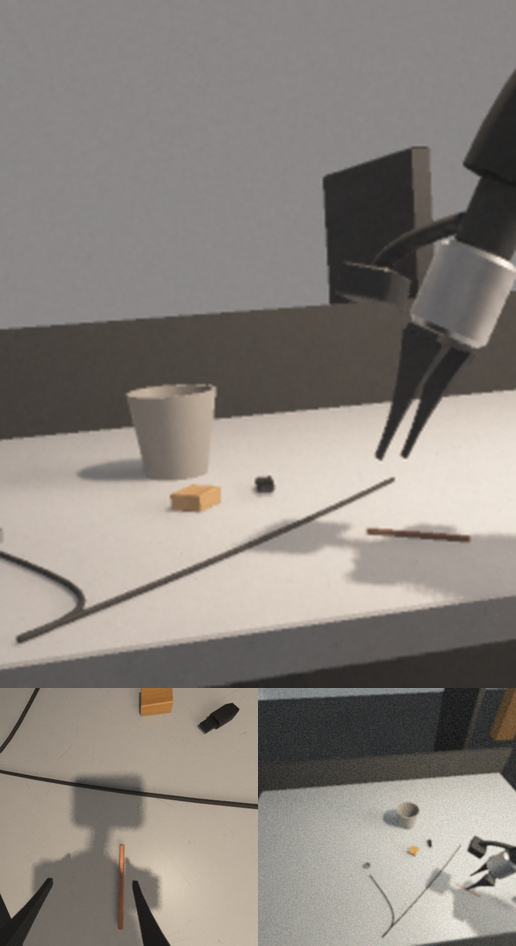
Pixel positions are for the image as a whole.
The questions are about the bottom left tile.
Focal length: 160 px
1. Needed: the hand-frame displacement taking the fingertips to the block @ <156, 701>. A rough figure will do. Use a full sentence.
The end effector reaches the block @ <156, 701> with its fingertips after moving 0.06 m to the right, 0.15 m up and 0.10 m forward.
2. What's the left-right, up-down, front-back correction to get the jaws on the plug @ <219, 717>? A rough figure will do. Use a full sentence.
My fingers reach the plug @ <219, 717> once I move 0.12 m to the right, 0.13 m up and 0.08 m forward.
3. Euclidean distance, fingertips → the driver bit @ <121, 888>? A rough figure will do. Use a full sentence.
The driver bit @ <121, 888> lies roughly 0.06 m from the fingertips.
